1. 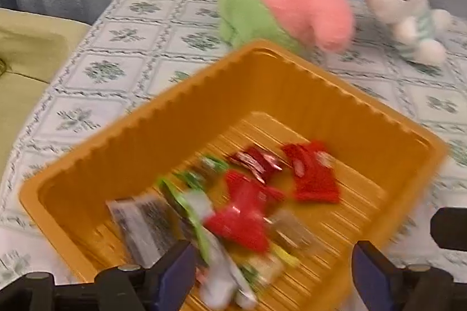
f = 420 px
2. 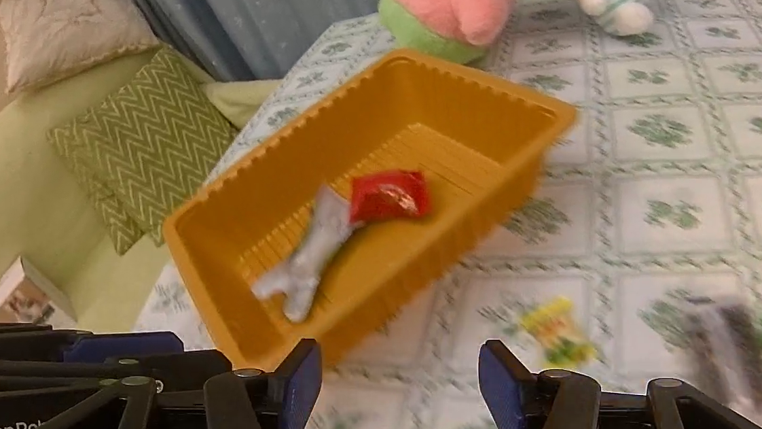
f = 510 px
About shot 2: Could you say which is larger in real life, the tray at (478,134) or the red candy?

the tray

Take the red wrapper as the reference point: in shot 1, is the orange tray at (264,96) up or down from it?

up

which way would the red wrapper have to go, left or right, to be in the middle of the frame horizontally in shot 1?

left

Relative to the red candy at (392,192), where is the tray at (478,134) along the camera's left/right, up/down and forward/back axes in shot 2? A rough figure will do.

right: 70 millimetres / up: 50 millimetres / forward: 31 millimetres

